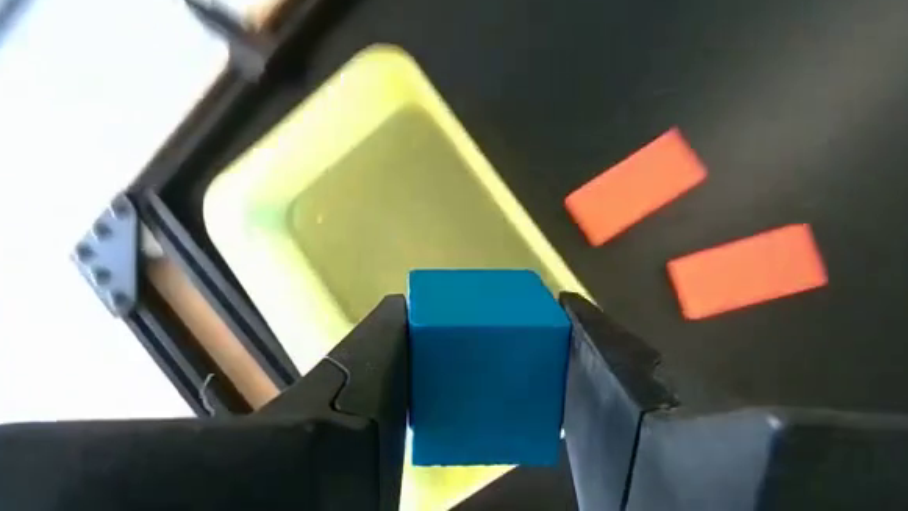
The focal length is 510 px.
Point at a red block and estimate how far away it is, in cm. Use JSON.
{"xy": [644, 182], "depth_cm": 25.1}
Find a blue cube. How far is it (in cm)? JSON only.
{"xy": [488, 324], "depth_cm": 8.8}
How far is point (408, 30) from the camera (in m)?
0.292
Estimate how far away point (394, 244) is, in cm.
28.5
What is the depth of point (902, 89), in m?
0.235
